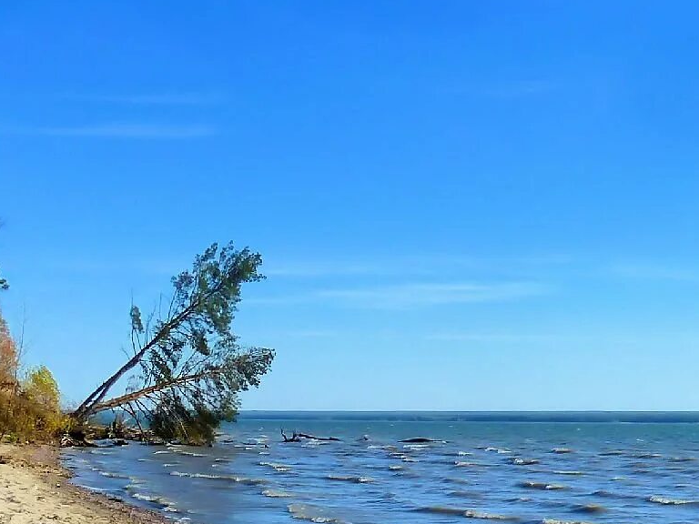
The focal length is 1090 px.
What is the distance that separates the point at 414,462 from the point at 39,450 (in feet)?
54.0

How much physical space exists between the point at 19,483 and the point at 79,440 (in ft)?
90.2

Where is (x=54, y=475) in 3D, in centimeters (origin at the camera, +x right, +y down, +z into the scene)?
(-751, 554, 2922)

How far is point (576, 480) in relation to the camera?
3692 centimetres

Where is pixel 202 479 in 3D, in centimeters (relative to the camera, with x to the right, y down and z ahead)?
(-437, 665, 3384)

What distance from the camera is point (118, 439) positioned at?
54350 millimetres

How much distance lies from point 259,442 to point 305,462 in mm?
21800

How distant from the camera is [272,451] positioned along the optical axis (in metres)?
56.1

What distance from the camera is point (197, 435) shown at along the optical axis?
51785 millimetres

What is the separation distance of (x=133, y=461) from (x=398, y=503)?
52.0 feet

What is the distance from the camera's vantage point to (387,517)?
80.4 ft

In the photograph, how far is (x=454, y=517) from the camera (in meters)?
24.6

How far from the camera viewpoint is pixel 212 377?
50245 millimetres

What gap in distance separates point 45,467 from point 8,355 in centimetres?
1446

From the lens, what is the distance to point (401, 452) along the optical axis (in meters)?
58.4

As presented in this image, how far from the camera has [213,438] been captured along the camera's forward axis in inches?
2090

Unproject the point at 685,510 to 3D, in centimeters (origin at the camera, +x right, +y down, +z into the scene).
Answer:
(825, 612, 2590)
